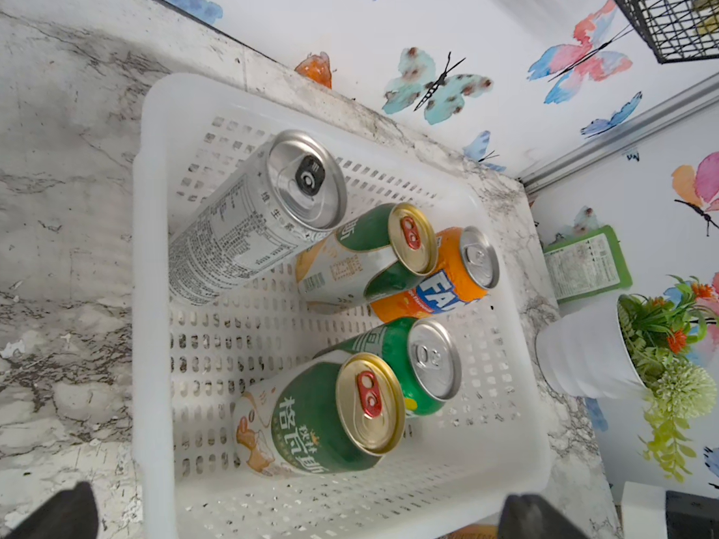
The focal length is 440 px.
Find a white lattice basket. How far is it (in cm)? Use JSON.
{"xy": [249, 538], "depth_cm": 22.8}
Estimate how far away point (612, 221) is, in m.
0.729
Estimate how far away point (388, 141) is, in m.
0.568
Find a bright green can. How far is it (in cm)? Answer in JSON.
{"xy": [409, 342], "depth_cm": 28.6}
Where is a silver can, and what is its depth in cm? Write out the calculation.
Position in the image: (279, 204)
Edges: (224, 182), (276, 262)
Size in the image = sqrt((276 - 224)^2 + (262 - 182)^2) = 95 px
Actual size ≈ 4.9 cm
Depth = focal length * actual size / size in the image = 440 * 4.9 / 95 = 22.7 cm
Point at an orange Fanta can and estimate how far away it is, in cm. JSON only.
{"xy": [462, 277], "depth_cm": 35.7}
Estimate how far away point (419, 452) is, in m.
0.404
